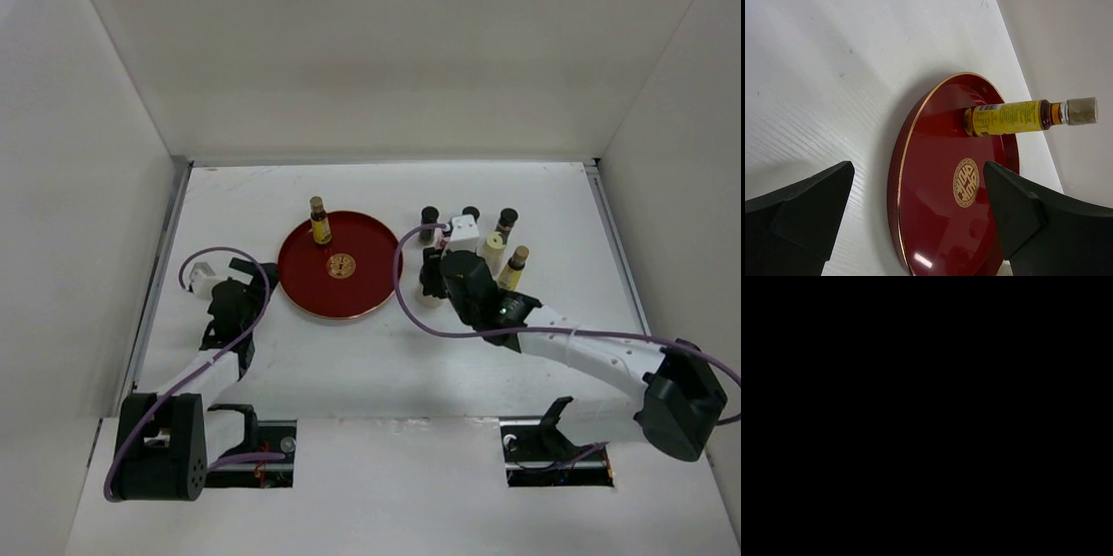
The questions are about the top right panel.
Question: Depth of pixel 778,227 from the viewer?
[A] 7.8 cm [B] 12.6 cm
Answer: A

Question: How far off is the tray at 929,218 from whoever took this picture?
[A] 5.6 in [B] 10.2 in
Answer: B

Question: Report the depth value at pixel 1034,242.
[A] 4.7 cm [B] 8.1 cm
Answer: B

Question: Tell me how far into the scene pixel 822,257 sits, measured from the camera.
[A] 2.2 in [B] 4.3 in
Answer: B

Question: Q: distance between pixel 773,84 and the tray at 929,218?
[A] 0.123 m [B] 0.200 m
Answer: B

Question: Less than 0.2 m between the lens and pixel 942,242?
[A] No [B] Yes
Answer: A

